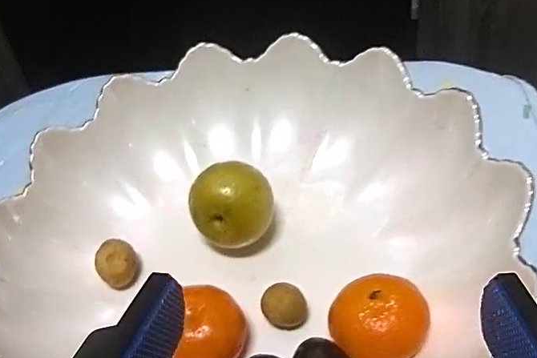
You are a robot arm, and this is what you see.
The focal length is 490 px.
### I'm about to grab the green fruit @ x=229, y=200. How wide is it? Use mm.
46 mm

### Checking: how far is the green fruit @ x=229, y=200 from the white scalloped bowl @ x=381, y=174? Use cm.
9.3 cm

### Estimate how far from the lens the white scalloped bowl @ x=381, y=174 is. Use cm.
29.5 cm

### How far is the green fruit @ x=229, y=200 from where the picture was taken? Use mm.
254 mm

